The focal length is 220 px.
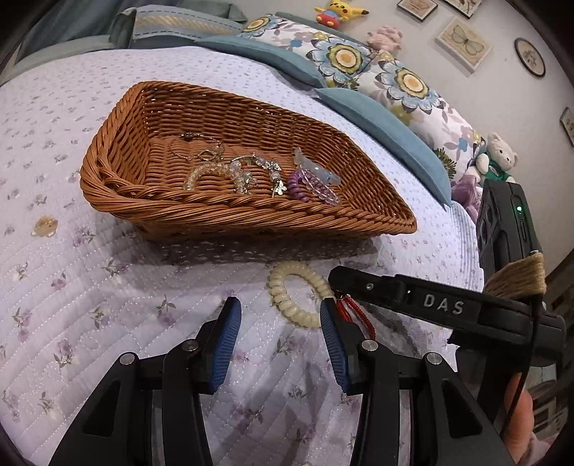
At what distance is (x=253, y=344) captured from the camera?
119 mm

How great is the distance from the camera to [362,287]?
14.3 cm

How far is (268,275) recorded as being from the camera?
6.11 inches

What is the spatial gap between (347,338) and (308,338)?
0.063 metres

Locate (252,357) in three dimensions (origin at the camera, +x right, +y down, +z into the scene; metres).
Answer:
(-0.017, 0.064, 0.113)

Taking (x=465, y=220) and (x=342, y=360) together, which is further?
(x=465, y=220)

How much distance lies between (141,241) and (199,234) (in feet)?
0.132

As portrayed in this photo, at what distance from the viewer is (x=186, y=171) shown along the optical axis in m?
0.162

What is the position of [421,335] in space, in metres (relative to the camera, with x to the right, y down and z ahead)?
(0.149, 0.097, 0.189)

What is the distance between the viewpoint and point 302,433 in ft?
0.302

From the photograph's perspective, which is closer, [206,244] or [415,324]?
[206,244]

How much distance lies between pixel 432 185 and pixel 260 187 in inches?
28.02

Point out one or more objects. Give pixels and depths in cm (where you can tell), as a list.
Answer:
- cream coil hair tie (294, 290)
- lilac floral quilt (90, 322)
- brown wicker basket (172, 211): 7.8 cm
- pale blue clip (315, 168): 22.9 cm
- purple coil hair tie (297, 186)
- small tan charm (44, 226)

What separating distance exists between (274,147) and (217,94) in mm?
98

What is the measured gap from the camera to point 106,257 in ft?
0.331

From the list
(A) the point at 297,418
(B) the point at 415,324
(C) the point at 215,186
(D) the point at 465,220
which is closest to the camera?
(A) the point at 297,418

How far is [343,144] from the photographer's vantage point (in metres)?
0.287

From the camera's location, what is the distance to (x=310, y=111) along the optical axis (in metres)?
0.553
